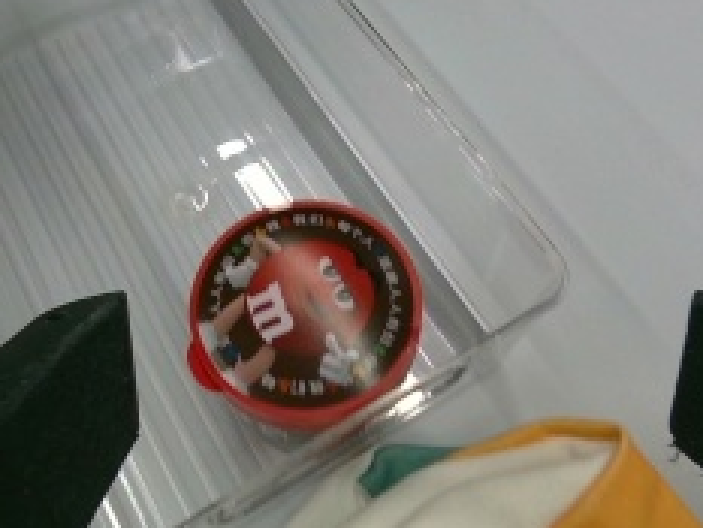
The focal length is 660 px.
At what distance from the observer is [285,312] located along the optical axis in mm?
174

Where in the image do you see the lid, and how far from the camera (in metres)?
(306,315), 0.174 metres

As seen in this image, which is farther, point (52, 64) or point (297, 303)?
point (52, 64)

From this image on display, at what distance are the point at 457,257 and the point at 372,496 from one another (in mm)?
104

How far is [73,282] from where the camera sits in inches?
10.38

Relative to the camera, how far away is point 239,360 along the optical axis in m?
0.17

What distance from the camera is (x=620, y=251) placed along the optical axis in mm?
274

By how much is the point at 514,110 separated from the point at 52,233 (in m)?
0.21

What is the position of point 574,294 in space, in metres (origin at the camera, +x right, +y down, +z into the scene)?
(0.091, 0.012, 0.266)

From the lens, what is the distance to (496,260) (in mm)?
271

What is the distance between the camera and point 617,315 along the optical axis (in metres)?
0.26

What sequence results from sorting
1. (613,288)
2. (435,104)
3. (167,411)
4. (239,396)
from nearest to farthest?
(239,396)
(167,411)
(613,288)
(435,104)

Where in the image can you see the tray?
(58, 146)

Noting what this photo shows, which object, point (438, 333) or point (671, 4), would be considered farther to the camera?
point (671, 4)

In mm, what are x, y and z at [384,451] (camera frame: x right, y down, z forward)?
(12, 65, 226)

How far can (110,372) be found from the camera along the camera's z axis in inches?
3.34

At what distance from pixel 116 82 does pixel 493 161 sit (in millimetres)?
178

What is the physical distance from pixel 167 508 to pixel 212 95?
0.596 ft

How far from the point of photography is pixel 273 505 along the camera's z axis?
0.749 feet
